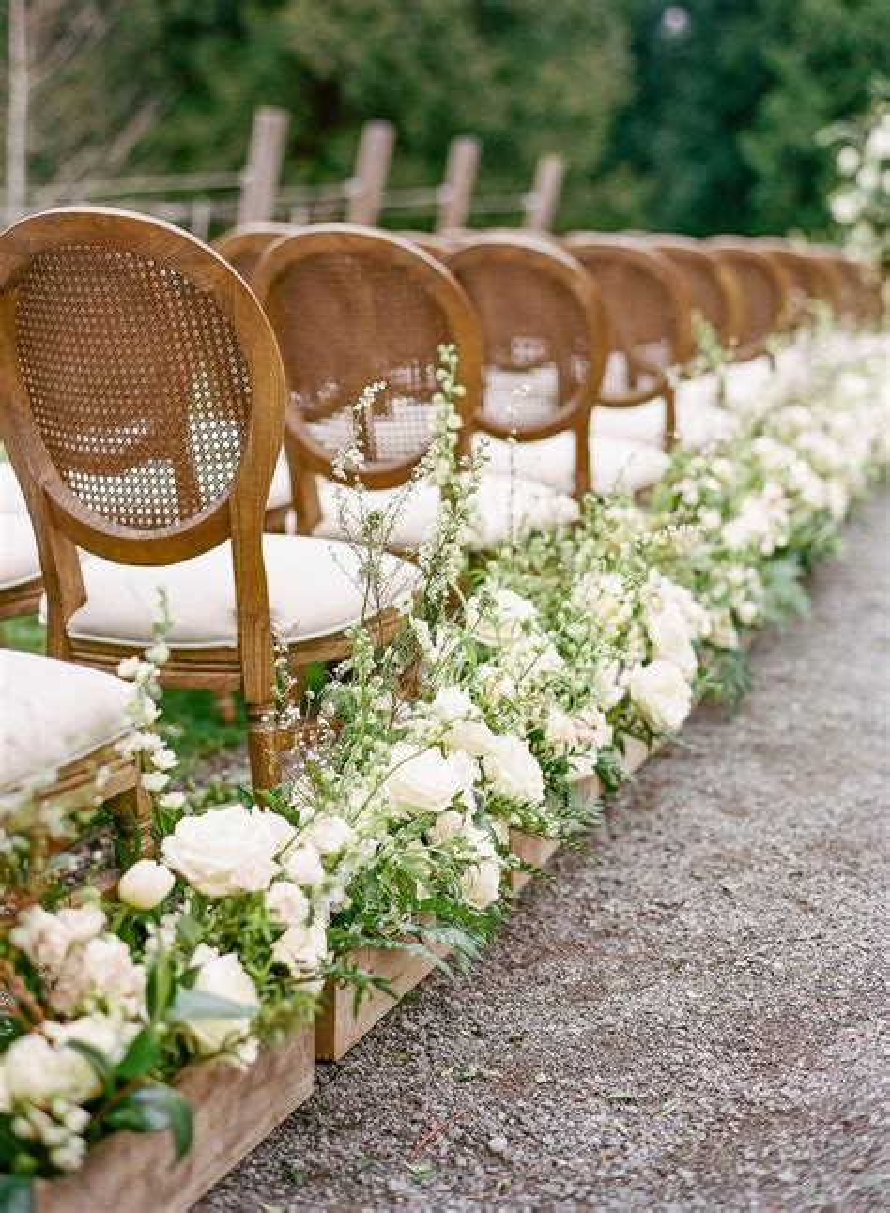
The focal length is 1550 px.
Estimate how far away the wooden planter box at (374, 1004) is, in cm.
224.8
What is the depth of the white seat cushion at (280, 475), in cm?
349.4
